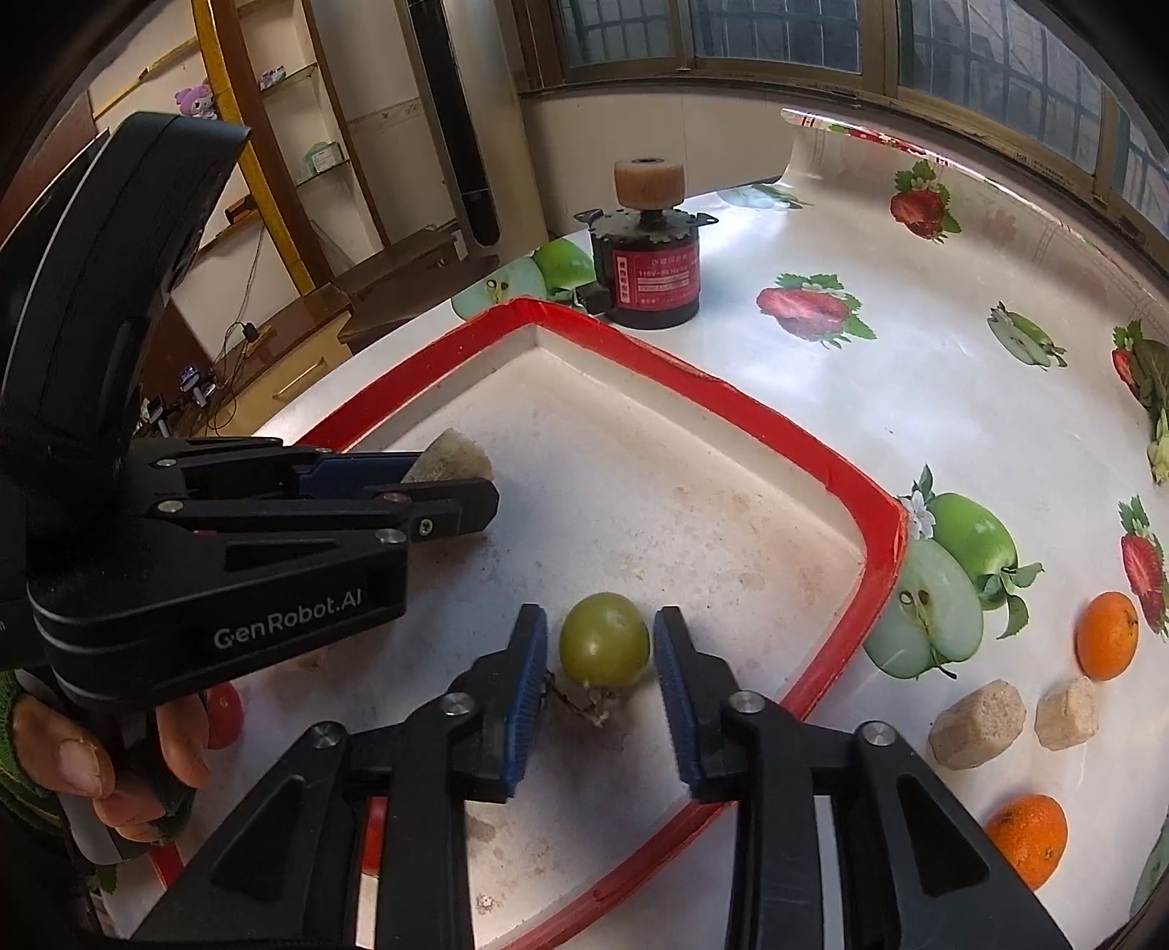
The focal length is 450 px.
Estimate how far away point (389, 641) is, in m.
0.14
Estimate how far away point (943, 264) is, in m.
0.26
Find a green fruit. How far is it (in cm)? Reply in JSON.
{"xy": [605, 649], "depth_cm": 11.2}
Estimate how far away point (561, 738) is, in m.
0.12
